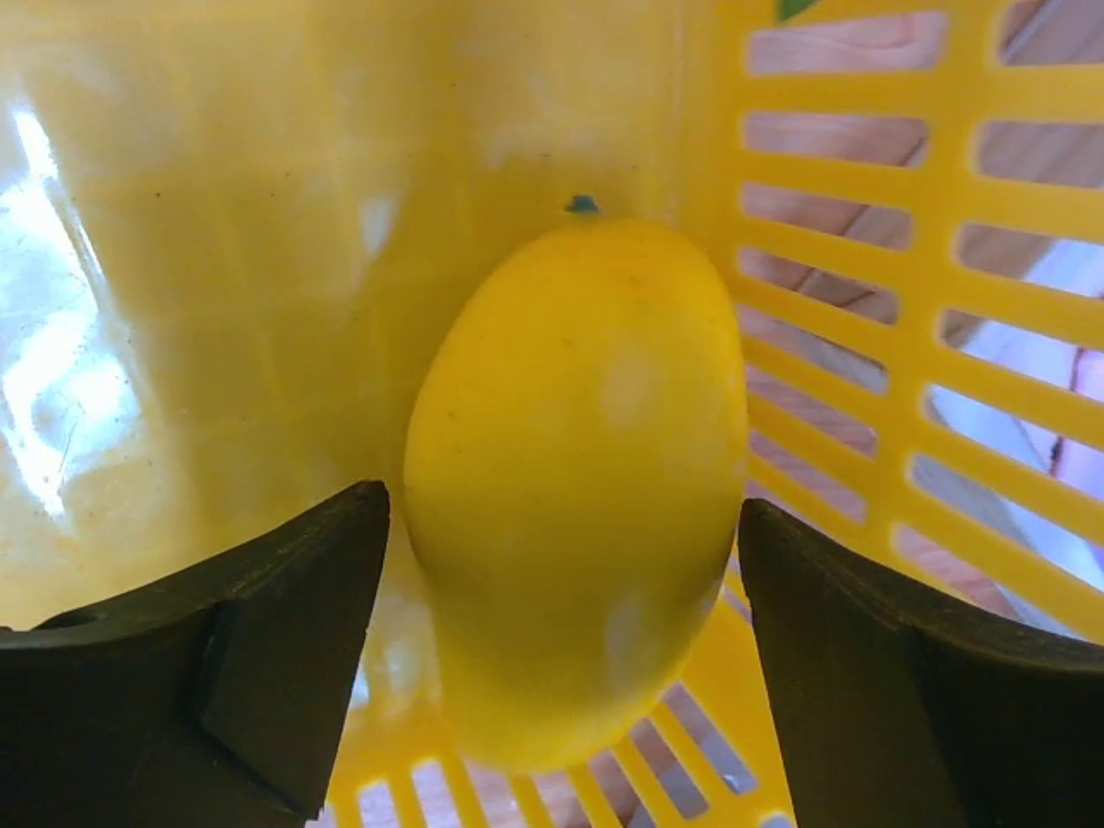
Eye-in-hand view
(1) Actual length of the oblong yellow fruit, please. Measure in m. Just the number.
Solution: 0.104
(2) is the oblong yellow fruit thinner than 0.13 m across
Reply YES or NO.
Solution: YES
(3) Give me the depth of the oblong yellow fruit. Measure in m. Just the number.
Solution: 0.109
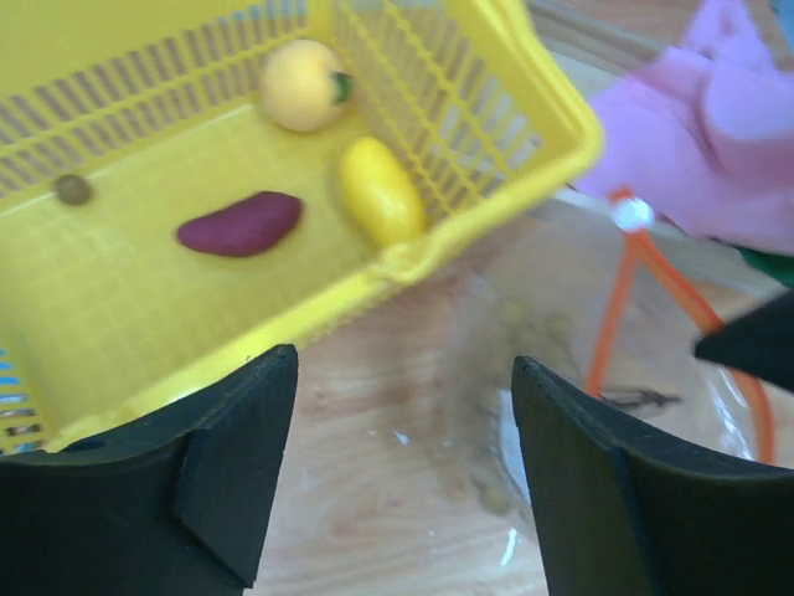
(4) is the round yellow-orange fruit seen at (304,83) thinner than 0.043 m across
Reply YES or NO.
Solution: NO
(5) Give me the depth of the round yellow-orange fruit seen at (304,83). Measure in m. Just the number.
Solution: 0.438
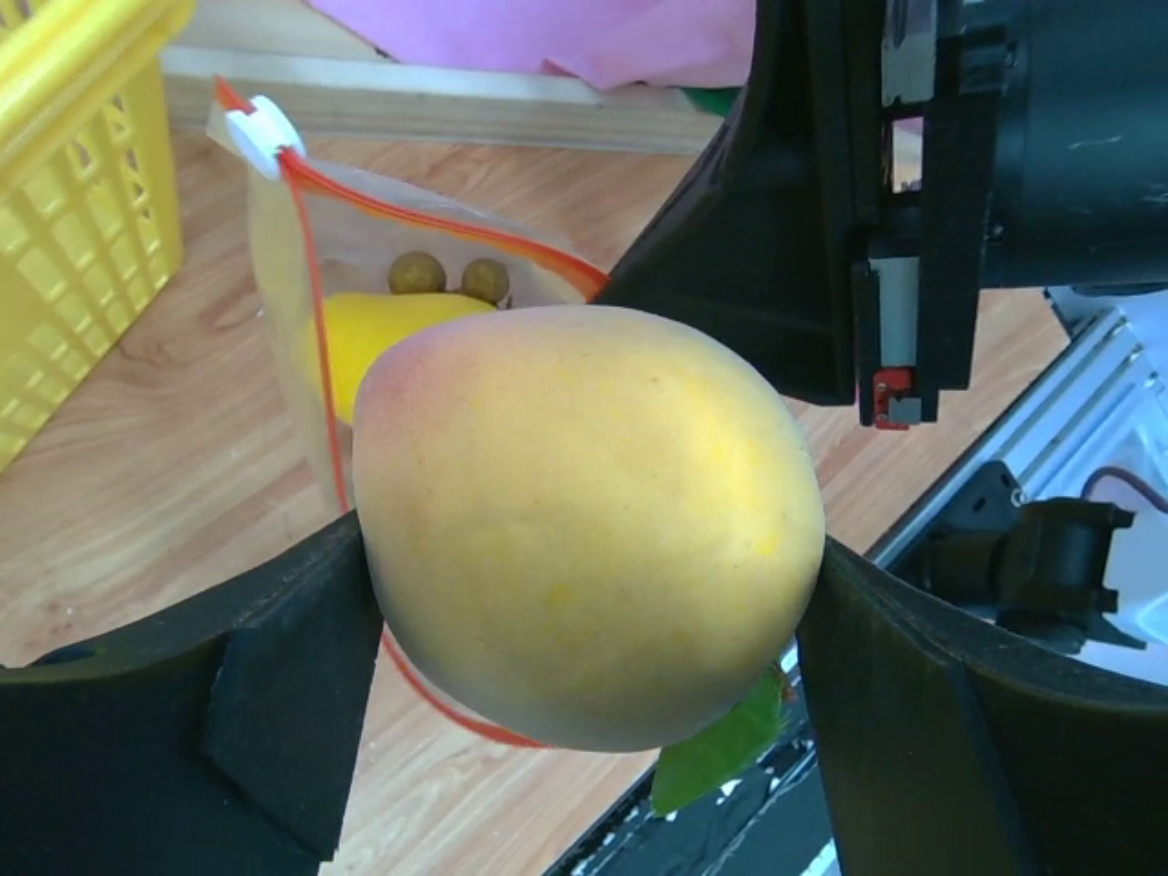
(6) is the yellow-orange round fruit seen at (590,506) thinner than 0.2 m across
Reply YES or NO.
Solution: YES
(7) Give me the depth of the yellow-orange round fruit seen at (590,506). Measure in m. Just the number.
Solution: 0.103
